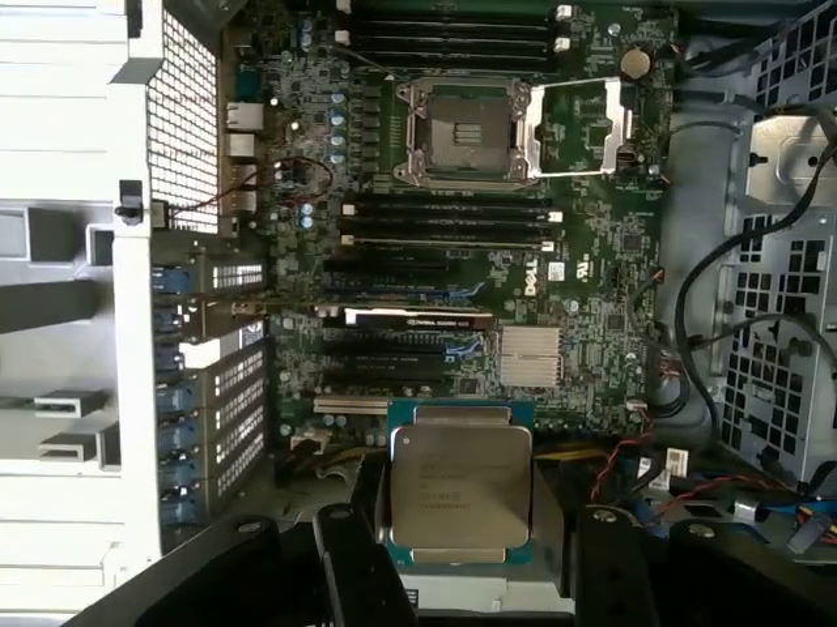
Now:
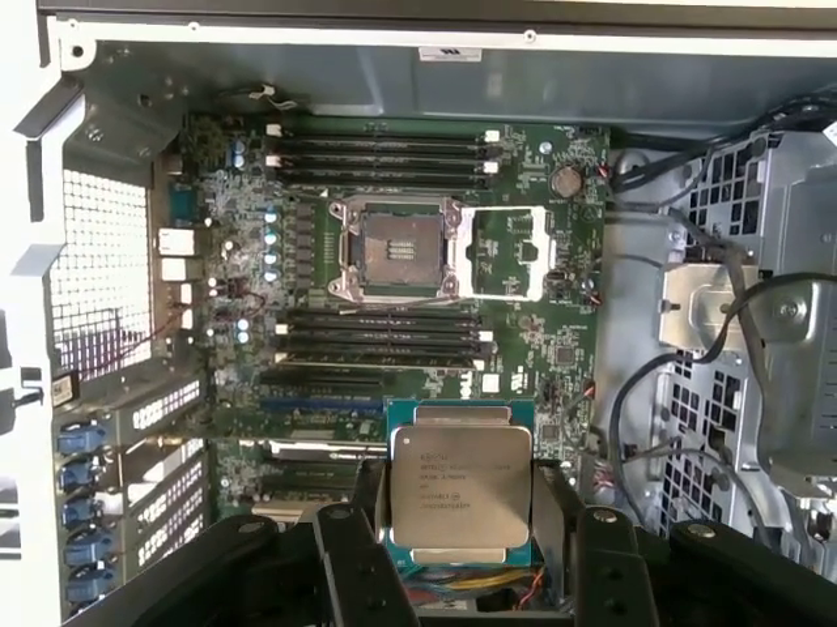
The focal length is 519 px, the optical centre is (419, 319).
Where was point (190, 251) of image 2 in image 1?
[258, 126]
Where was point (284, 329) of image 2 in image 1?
[351, 210]
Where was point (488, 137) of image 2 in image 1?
[560, 13]
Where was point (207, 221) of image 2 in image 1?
[273, 101]
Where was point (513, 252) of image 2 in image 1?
[580, 136]
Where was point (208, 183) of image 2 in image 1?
[272, 65]
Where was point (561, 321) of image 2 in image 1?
[628, 208]
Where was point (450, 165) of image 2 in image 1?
[518, 46]
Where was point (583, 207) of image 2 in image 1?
[651, 90]
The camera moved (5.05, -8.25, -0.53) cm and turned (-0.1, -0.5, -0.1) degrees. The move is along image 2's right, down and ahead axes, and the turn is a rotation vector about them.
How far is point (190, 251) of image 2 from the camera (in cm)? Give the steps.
Match in image 1: (258, 126)
Lens distortion: small
Corrected for the turn = (258, 126) rotated by (0.1, 0.5, 0.1) degrees = (263, 125)
Shift in y = 125 − 251 = -126 px
Pixels from centre = 125 − 319 = -194 px
Depth = (focal length × move down − pixels from centre × move ahead) ÷ shift = (519 × (-8.25) − (-194) × (-0.53)) ÷ (-126) = (-4281.75 − 102.82) ÷ (-126) = -4384.57 ÷ (-126) = 34.8 cm
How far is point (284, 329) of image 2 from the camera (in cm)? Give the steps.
Match in image 1: (351, 210)
Lens distortion: small
Corrected for the turn = (351, 210) rotated by (0.1, 0.5, 0.1) degrees = (356, 209)
Shift in y = 209 − 329 = -120 px
Pixels from centre = 209 − 319 = -110 px
Depth = (focal length × move down − pixels from centre × move ahead) ÷ shift = (519 × (-8.25) − (-110) × (-0.53)) ÷ (-120) = (-4281.75 − 58.3) ÷ (-120) = -4340.05 ÷ (-120) = 36.2 cm
